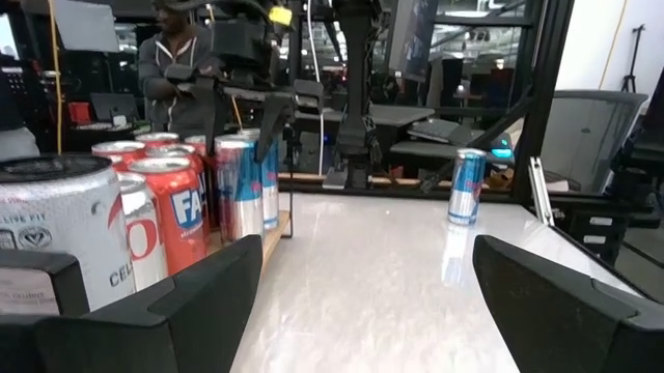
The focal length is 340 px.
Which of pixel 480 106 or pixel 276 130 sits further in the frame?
pixel 480 106

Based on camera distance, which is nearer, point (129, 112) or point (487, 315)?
point (487, 315)

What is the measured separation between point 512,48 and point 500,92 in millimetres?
424

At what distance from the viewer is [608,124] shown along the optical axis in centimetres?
111.6

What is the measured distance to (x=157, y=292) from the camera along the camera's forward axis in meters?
0.07

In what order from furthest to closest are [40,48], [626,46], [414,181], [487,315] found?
[40,48]
[626,46]
[414,181]
[487,315]

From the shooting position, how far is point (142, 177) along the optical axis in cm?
26.4

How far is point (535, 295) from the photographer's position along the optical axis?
0.253 ft

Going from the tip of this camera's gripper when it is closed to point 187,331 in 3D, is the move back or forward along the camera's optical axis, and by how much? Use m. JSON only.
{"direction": "back", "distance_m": 0.045}

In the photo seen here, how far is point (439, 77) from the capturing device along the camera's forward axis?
3374 millimetres

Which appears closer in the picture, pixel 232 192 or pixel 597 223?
pixel 232 192

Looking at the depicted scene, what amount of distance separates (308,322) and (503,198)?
57.2 cm

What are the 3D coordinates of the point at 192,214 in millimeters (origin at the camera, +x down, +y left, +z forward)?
(23, 133, 312)

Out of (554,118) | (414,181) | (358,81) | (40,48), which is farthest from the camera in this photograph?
(40,48)

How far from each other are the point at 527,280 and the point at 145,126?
2528 millimetres

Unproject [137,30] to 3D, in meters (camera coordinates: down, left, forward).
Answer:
(-1.506, 1.862, 3.132)

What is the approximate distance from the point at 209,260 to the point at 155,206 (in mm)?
205

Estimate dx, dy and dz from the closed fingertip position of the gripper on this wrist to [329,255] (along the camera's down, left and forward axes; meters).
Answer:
(0.077, 0.018, 0.385)

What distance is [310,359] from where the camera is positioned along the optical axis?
309mm

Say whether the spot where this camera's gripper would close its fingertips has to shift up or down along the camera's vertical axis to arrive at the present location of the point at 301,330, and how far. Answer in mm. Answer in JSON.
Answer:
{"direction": "down", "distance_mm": 125}

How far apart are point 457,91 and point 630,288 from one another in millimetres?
3293

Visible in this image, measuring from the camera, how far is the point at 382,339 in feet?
1.10

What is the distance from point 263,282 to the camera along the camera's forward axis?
42.4 cm

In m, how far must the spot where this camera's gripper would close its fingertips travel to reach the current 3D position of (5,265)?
0.13

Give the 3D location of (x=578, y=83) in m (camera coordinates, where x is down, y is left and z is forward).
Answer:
(-0.832, -1.891, 2.584)

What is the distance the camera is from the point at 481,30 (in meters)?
3.23

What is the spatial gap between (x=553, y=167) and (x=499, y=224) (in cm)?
93.4
